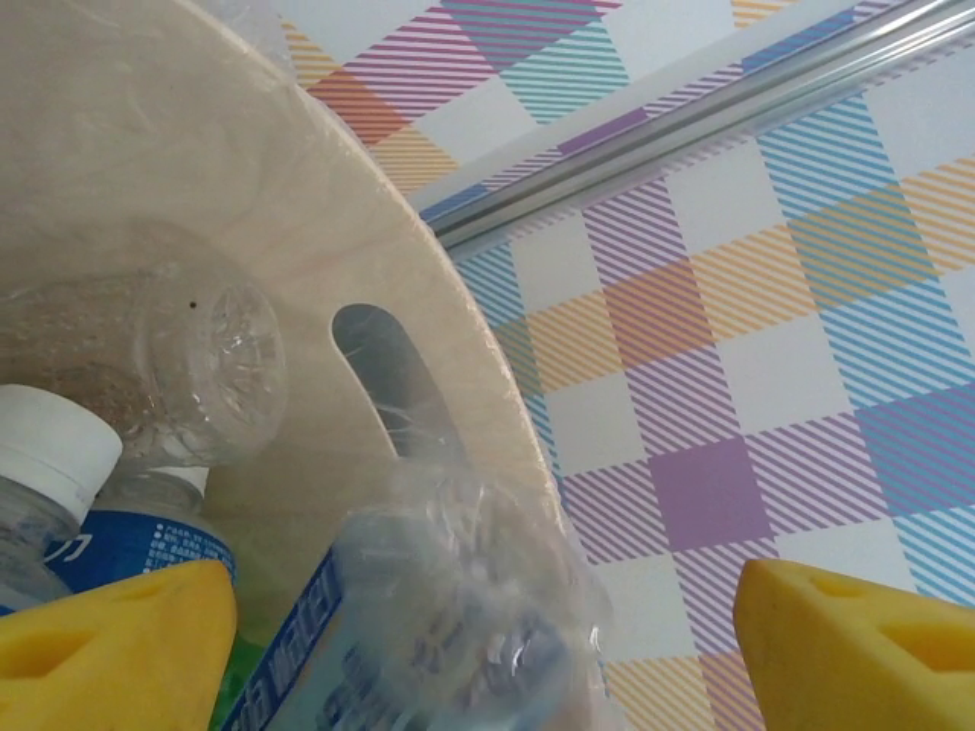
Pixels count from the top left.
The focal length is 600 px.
Question: Sliding the blue label near <116, 547> straight sideways out of the frame, which way is the shorter trip, left or right?
Answer: left

Question: To close the horizontal gap between the blue label near <116, 547> and the gripper by moving only the gripper, should it be shifted left or right?
Answer: left

Question: If the white-capped bottle near <58, 450> switched sides relative to the gripper, would it end up on the camera's left?
Answer: no

